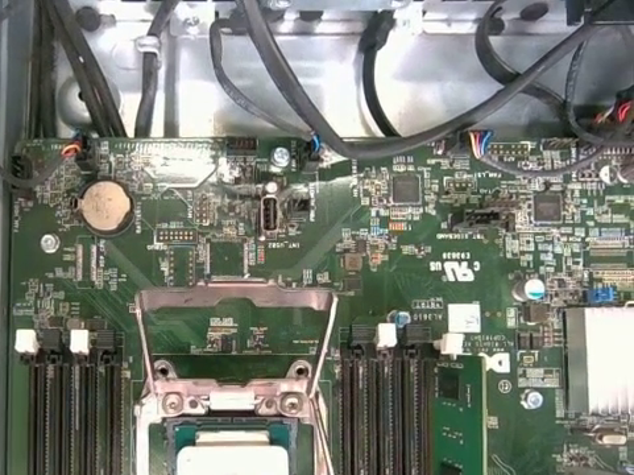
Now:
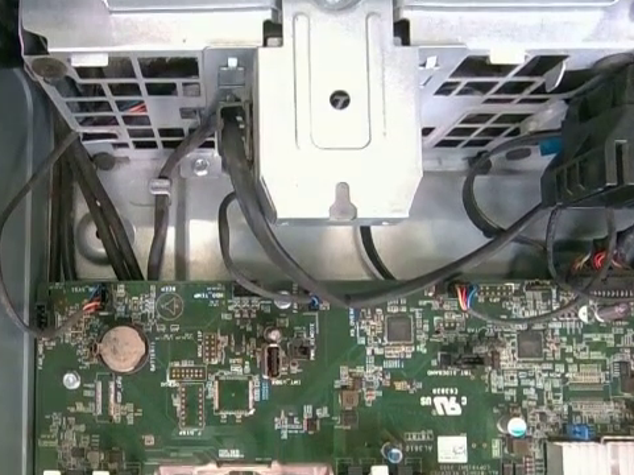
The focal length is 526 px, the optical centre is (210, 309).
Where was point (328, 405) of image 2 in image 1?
[329, 270]
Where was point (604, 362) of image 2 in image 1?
[627, 225]
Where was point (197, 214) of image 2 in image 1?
[188, 74]
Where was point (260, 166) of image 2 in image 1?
out of view
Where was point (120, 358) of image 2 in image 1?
[103, 215]
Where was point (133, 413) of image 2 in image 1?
[117, 279]
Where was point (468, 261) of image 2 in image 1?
[482, 109]
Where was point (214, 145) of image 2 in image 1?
out of view
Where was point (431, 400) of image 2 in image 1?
[441, 265]
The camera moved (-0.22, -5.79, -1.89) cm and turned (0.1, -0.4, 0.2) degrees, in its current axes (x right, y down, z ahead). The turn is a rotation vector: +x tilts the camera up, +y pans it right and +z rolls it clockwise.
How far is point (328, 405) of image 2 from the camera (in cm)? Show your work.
In image 1: (329, 270)
Lens distortion: small
Corrected for the turn = (329, 270) rotated by (-0.1, 0.4, -0.2) degrees = (333, 270)
Parallax in y = 270 - 405 = -135 px
Pixels from centre = 270 - 309 = -39 px
Depth = (focal length * move down - pixels from centre * move ahead) / parallax = (526 * (-5.79) - (-39) * (-1.89)) / (-135) = (-3045.54 - 73.71) / (-135) = -3119.25 / (-135) = 23.1 cm
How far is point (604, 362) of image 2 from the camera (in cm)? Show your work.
In image 1: (627, 225)
Lens distortion: too large to triangulate
Depth ≈ 23.0 cm
